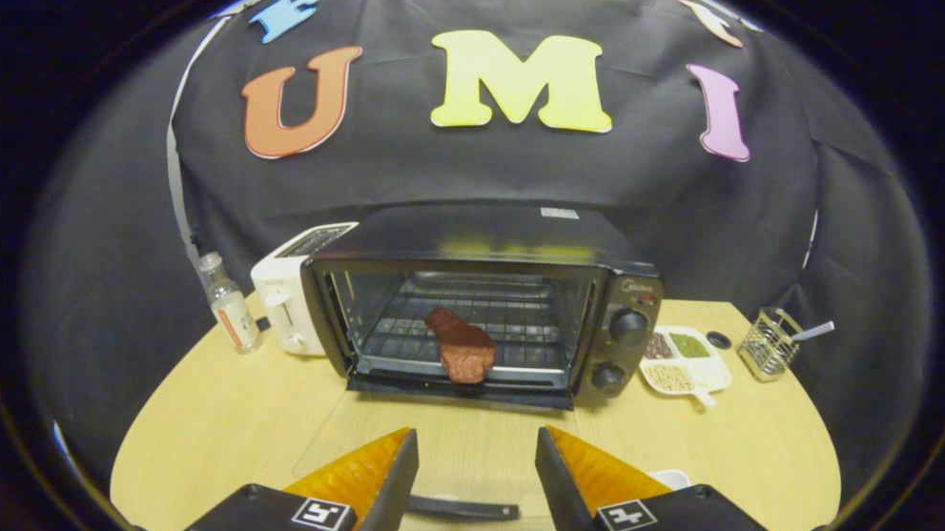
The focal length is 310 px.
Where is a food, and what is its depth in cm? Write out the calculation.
Position in the image: (462, 346)
Endpoints: (440, 353), (488, 333)
Apparent size = √((488 - 440)² + (353 - 333)²) = 52 px
Real size ≈ 5.9 cm
Depth = focal length · real size / apparent size = 310 · 5.9 / 52 = 35.2 cm
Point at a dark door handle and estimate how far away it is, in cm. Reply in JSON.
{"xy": [464, 509], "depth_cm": 19.6}
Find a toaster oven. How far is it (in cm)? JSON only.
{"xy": [489, 304], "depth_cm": 44.8}
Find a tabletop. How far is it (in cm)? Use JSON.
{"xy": [244, 432], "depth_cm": 26.2}
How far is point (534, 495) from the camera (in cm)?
23.3
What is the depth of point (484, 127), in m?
0.477
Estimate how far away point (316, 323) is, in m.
0.296
